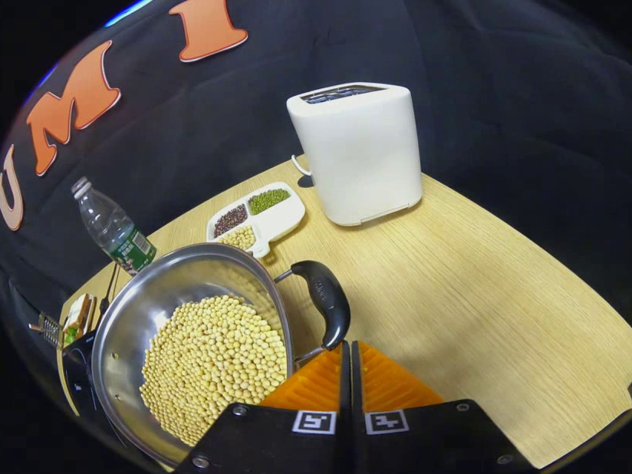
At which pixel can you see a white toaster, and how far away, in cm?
[357, 153], 20.7 cm

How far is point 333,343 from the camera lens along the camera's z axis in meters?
0.123

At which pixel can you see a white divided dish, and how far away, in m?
(257, 217), 0.343 m

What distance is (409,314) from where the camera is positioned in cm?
17.4

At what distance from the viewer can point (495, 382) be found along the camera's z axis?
10.2 centimetres

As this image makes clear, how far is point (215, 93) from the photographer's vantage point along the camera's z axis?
44.1 centimetres

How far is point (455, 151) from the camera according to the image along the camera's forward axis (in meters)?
0.533

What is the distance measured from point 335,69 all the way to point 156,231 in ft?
2.084

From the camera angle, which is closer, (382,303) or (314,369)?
(314,369)

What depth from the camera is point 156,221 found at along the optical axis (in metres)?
0.557

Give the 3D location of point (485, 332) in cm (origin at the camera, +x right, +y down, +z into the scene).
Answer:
(12.1, 8.0, 13.4)

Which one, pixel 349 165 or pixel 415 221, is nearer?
pixel 349 165

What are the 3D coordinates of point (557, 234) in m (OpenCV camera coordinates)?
(0.630, -0.011, 0.408)

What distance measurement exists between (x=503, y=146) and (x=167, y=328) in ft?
2.436

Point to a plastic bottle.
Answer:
(112, 229)

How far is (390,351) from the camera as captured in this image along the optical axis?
0.155 m

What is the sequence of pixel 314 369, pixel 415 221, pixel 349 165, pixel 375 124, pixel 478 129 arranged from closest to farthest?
pixel 314 369, pixel 375 124, pixel 349 165, pixel 415 221, pixel 478 129

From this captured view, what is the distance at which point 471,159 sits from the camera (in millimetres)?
514

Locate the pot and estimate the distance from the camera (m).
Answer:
(192, 341), 0.211 m

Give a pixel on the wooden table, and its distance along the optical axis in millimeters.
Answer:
[469, 287], 169 millimeters

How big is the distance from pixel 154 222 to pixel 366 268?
1.943ft

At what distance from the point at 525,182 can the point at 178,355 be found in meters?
0.752
